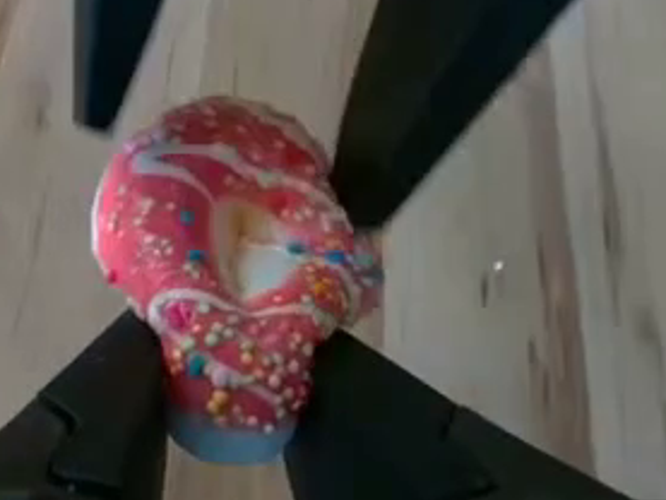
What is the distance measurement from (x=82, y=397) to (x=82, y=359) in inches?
0.42

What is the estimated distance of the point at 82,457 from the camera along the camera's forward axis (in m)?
0.061

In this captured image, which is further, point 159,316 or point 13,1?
point 13,1

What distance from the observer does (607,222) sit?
0.193 meters

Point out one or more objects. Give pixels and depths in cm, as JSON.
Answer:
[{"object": "red sprinkled donut", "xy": [232, 280], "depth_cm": 8.6}]

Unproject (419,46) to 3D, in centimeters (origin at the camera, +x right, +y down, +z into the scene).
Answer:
(1.0, -2.5, 9.8)

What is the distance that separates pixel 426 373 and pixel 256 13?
9.1 cm

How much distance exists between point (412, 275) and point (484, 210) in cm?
2.6

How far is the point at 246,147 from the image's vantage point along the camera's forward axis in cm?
9.5

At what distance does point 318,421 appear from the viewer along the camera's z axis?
86mm

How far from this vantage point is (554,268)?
18.2 centimetres

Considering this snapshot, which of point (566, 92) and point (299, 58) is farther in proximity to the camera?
point (566, 92)

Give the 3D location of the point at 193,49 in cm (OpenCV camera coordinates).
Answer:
(-3.2, -4.6, 17.4)

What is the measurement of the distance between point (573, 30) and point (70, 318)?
15.2 cm

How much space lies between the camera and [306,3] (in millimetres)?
191

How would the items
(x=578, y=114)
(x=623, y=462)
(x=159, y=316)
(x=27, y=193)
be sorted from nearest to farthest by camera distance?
1. (x=159, y=316)
2. (x=27, y=193)
3. (x=623, y=462)
4. (x=578, y=114)

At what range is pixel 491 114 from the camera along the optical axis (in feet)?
0.641

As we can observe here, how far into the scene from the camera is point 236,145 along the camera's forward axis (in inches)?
3.72
